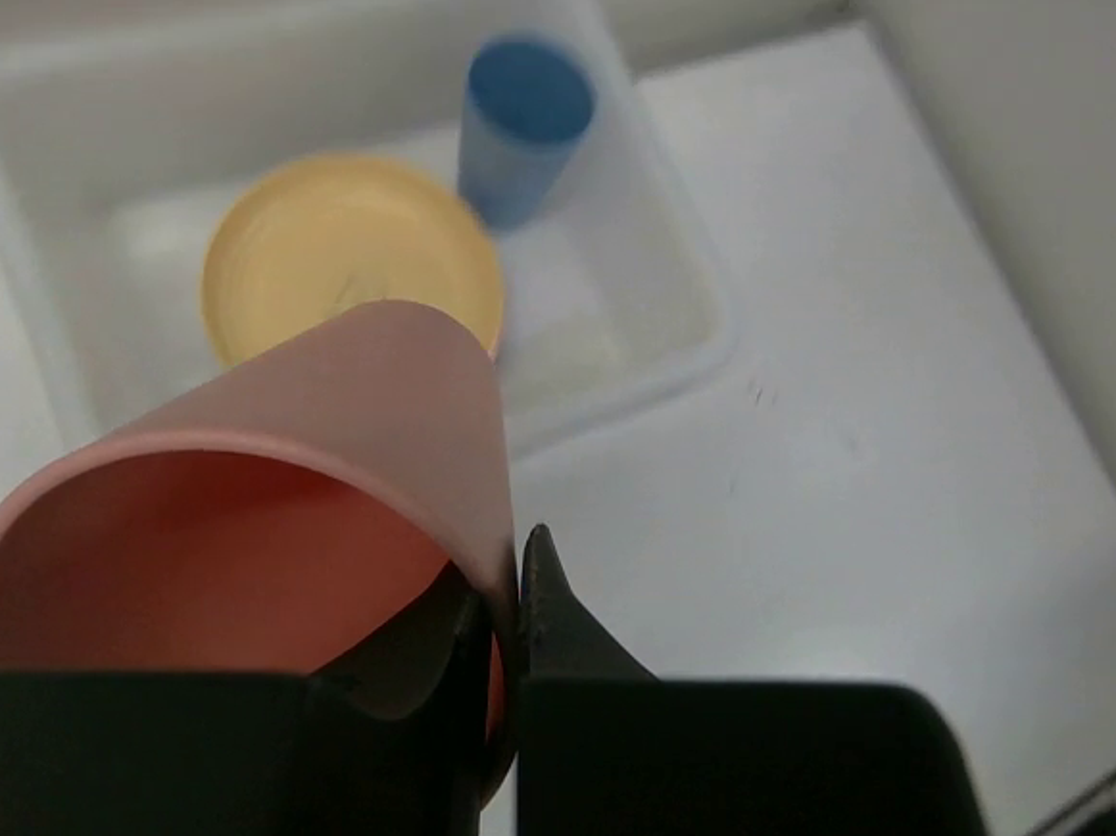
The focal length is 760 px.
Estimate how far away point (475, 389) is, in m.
0.179
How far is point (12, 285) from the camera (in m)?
0.383
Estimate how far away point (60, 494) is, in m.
0.112
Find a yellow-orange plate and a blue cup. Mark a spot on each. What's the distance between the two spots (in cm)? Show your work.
Yellow-orange plate: pixel (339, 231), depth ≈ 52.3 cm
Blue cup: pixel (527, 116), depth ≈ 51.5 cm
Gap across the image ≈ 15.2 cm
Depth gap = 52.3 - 51.5 = 0.8 cm
Total distance = sqrt(gap across the image^2 + depth gap^2) = sqrt(15.2^2 + 0.8^2) = 15.2 cm
